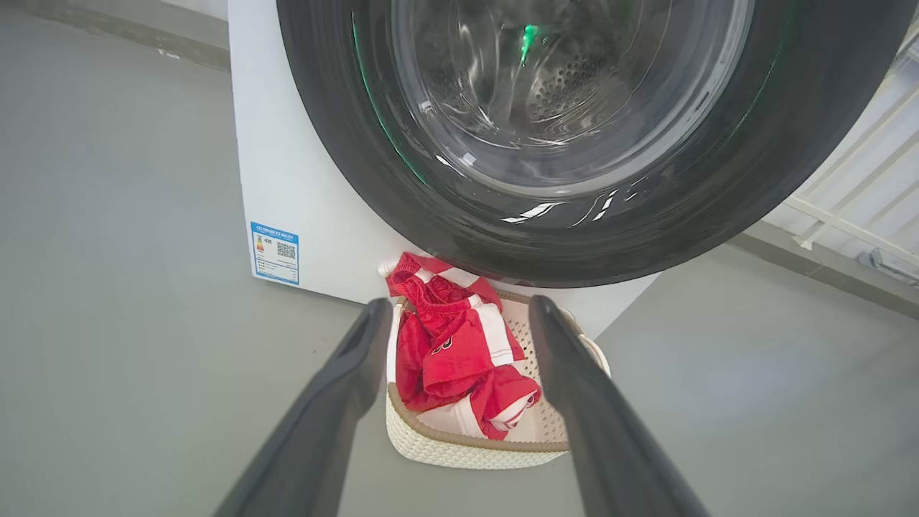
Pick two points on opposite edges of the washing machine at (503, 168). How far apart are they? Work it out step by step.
Actual size ~ 59.9 cm
Edges: (240, 168), (815, 168)
Size in pixels = 815 - 240 = 575 px
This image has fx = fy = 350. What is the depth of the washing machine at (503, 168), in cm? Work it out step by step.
Distance = focal length * actual size / size in pixels = 350 * 59.9 / 575 = 36.5 cm
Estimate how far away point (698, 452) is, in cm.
58.5
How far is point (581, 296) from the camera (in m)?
0.54
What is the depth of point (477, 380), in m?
0.42
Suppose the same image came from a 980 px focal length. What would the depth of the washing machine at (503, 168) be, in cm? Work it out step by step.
Distance = focal length * actual size / size in pixels = 980 * 59.9 / 575 = 102.1 cm
